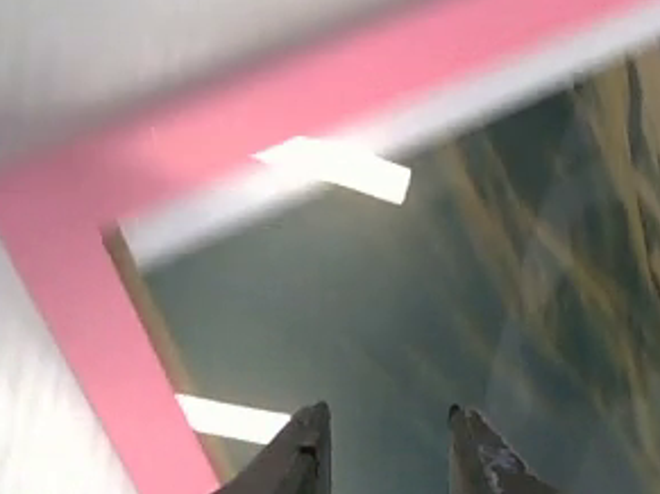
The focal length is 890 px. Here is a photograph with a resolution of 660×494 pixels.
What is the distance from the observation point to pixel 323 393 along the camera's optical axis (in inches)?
10.34

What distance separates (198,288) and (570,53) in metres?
0.125

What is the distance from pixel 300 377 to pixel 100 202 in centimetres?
7.5

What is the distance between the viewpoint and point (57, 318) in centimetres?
23.1

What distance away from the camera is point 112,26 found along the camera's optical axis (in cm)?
21.8

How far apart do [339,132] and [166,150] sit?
46 millimetres

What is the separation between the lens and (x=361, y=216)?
251 millimetres

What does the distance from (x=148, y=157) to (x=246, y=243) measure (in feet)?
0.112

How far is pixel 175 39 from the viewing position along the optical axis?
22.4 centimetres

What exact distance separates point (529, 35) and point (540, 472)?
144 millimetres

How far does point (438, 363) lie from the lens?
0.893 feet

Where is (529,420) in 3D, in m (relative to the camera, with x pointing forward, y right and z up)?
(0.290, 0.066, -0.058)

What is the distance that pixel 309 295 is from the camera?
0.253 metres

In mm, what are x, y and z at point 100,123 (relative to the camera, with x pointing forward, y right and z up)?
(223, -55, 29)

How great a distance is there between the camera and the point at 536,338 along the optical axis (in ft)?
0.923

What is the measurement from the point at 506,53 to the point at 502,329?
8.4cm

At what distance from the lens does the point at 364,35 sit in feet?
0.784

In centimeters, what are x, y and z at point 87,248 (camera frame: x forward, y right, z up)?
(22.9, -6.1, -0.1)
